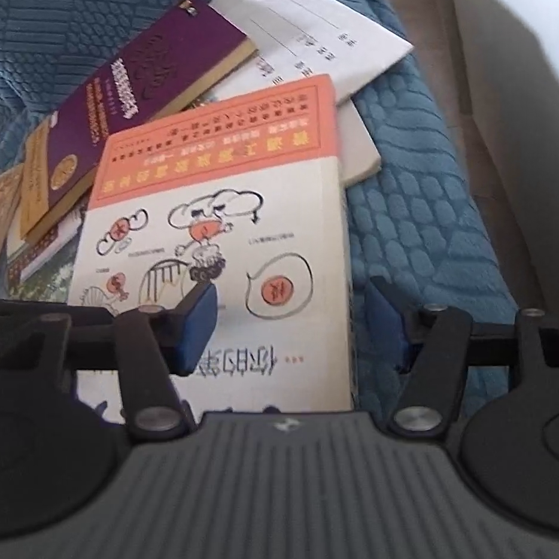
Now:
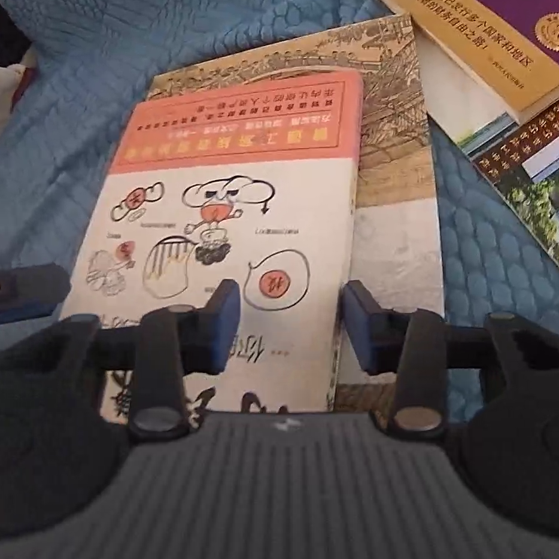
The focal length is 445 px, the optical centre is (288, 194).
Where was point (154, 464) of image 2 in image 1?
on the gripper
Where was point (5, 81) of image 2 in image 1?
out of view
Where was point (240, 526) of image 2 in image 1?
on the gripper
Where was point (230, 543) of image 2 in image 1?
on the gripper
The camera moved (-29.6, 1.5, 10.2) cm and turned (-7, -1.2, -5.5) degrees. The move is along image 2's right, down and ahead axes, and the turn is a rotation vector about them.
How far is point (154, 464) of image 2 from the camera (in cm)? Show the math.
In image 1: it moves with the camera, so can't triangulate
Depth ≈ 4.8 cm
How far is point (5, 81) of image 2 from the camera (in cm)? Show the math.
In image 1: out of view, so can't triangulate
Depth ≈ 39.1 cm
